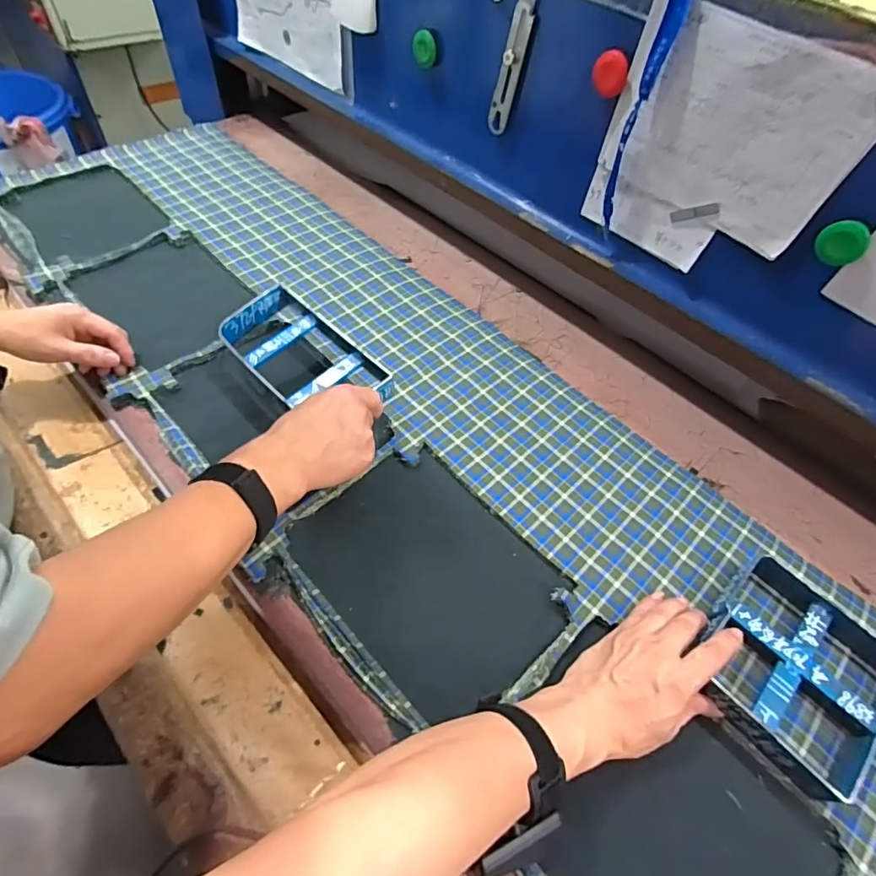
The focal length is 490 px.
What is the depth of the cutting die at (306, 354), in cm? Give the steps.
Edge pixels: (257, 295), (386, 400)
Real size ≈ 19.6 cm
Size in pixels = √((386 - 257)² + (400 - 295)²) = 166 px
Distance from the camera = focal length · real size / size in pixels = 490 · 19.6 / 166 = 57.9 cm
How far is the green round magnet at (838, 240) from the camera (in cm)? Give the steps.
Edge pixels: (813, 243), (870, 243)
Real size ≈ 5.1 cm
Size in pixels = 870 - 813 = 57 px
Distance from the camera = focal length · real size / size in pixels = 490 · 5.1 / 57 = 43.8 cm
